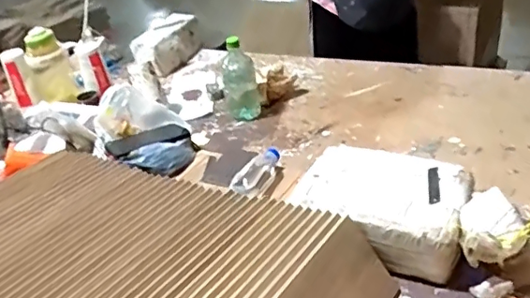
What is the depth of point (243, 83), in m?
1.26
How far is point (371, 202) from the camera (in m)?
0.83
